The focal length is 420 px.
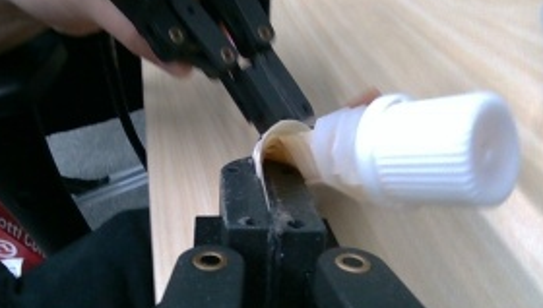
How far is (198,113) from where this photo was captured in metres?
0.287

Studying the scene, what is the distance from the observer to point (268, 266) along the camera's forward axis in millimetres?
79

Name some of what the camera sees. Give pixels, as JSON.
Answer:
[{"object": "white ribbed screw cap", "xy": [435, 150]}]

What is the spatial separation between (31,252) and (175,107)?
3.189 ft

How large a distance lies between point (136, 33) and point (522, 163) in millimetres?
176

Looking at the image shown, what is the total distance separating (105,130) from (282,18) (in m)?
1.273

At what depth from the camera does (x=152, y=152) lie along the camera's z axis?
0.893 ft

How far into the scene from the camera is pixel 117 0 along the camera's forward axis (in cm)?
17.0

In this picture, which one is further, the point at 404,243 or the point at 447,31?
the point at 447,31

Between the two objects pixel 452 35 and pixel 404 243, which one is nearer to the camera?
pixel 404 243

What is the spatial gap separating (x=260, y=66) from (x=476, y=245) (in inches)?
4.34

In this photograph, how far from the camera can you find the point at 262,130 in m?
0.188

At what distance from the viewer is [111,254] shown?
28.5cm

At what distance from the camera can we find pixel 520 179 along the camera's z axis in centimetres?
18.7

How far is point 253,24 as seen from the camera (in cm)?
18.4

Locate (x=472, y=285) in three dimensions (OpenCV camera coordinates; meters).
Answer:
(0.072, 0.048, 0.163)

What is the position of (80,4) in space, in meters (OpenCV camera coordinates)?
(-0.099, -0.078, 0.208)

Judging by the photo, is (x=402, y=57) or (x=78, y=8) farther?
(x=402, y=57)
